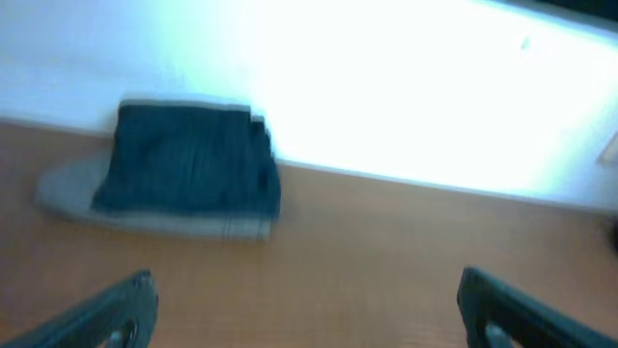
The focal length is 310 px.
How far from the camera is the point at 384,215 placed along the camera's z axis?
592mm

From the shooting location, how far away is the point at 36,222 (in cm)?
39.9

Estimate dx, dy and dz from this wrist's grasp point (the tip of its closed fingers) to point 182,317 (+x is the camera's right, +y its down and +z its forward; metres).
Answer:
(-0.135, 0.120, 0.240)

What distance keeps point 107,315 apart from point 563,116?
89.1cm

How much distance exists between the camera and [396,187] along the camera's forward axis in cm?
69.8

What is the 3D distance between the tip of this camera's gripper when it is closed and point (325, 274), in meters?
0.356

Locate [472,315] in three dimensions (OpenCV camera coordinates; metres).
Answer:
(0.046, 0.040, 0.087)

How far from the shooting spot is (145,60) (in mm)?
566

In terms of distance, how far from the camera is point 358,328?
0.372m

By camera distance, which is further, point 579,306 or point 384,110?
point 384,110

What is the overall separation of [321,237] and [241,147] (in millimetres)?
202

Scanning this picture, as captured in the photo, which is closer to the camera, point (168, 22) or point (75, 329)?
point (75, 329)

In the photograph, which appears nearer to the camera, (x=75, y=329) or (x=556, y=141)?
(x=75, y=329)

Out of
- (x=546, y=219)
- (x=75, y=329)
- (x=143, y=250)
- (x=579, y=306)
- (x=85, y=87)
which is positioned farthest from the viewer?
(x=546, y=219)

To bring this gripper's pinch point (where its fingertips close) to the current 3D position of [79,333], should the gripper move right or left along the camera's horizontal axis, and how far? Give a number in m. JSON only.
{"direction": "left", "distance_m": 0.046}

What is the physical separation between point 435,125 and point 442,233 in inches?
9.40

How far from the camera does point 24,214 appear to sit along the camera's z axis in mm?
407

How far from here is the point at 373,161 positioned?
716 mm

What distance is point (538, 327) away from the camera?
6.3 cm

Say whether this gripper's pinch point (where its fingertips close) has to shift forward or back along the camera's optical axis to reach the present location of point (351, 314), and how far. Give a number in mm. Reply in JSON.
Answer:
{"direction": "forward", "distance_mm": 290}

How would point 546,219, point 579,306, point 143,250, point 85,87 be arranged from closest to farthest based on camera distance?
point 143,250 < point 579,306 < point 85,87 < point 546,219

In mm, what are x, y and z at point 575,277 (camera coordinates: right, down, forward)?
(474, 184, 553)

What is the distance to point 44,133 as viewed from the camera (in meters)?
0.573

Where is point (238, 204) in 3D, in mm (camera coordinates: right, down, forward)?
(-102, 43, 450)

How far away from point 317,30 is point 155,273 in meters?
0.464

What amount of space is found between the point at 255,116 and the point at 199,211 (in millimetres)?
256

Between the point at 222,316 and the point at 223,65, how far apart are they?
43.4cm
